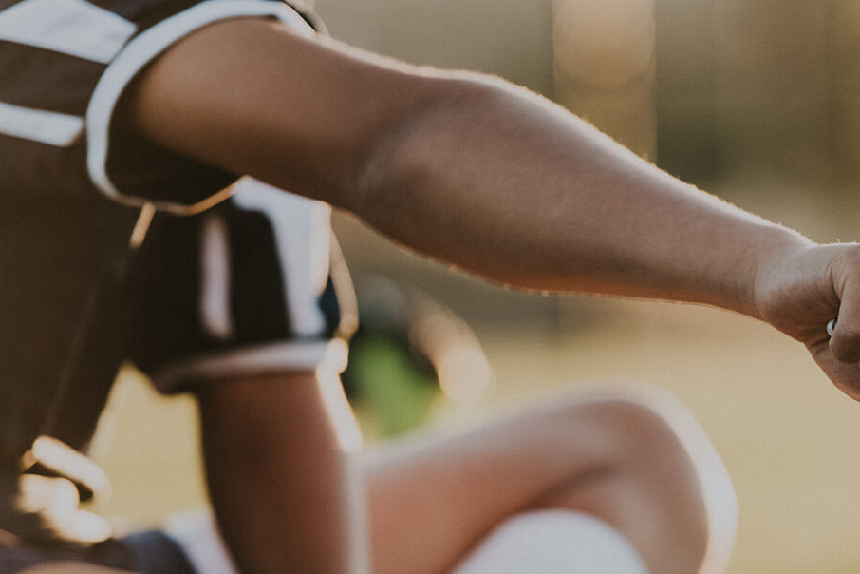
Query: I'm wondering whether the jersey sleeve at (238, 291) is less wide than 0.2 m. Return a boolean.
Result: True
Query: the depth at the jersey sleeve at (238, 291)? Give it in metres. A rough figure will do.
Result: It's about 1.7 m away.
